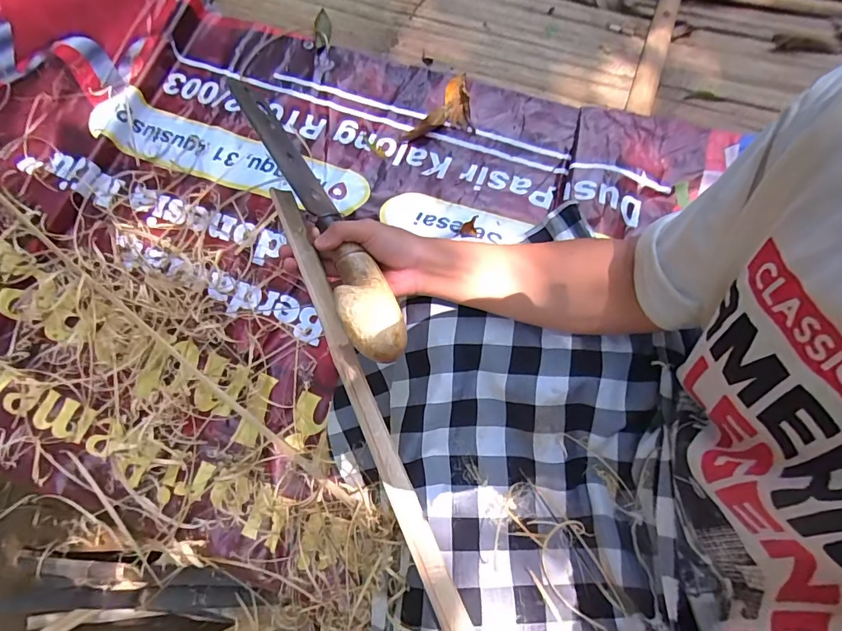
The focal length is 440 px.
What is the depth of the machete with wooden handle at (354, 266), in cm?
42.4
